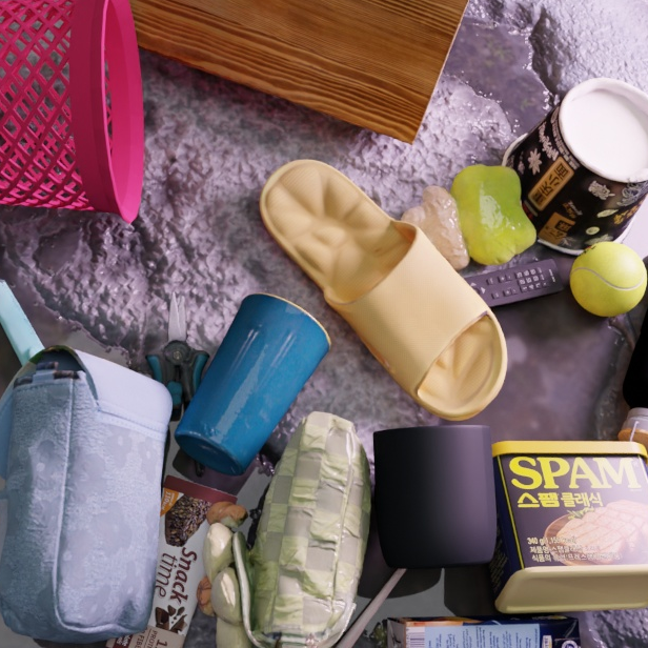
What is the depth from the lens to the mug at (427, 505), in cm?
70.1
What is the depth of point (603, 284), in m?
0.808
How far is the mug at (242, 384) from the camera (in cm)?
72.4
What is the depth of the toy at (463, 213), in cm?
84.5
